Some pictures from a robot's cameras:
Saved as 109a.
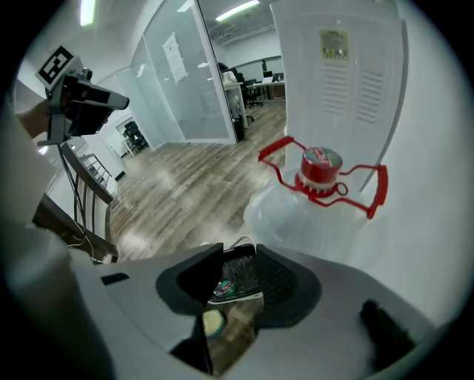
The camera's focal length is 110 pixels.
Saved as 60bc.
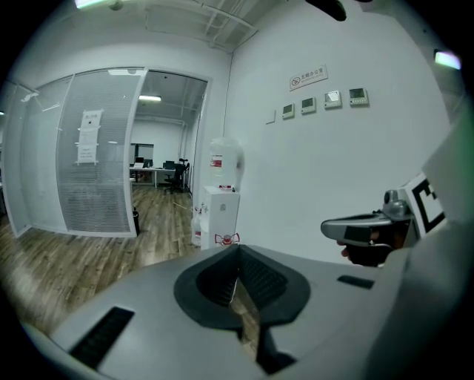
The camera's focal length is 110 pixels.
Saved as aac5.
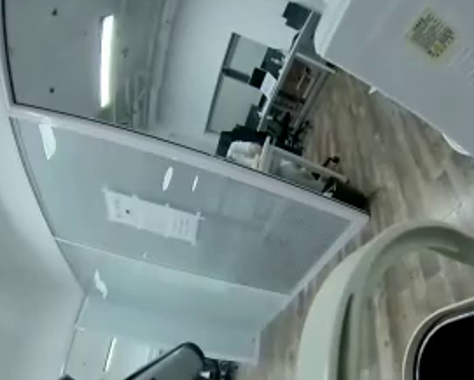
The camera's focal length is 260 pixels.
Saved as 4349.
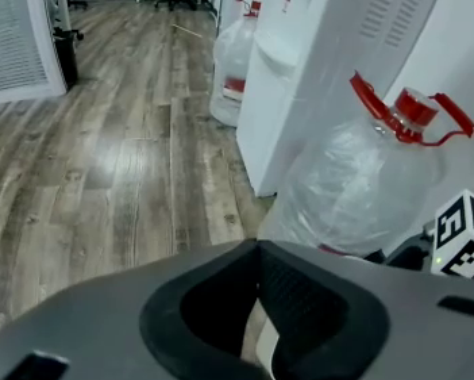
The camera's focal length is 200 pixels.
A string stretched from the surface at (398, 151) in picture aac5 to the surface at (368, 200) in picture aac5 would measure 39.0 centimetres.
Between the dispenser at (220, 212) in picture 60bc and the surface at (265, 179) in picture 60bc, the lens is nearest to the surface at (265, 179) in picture 60bc.
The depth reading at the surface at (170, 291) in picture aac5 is 279.7 centimetres.
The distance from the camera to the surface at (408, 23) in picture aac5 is 32.0 centimetres.
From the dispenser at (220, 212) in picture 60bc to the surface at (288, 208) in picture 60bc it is 58.1 centimetres.
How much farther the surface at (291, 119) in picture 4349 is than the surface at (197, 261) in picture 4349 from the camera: 31.6 centimetres.
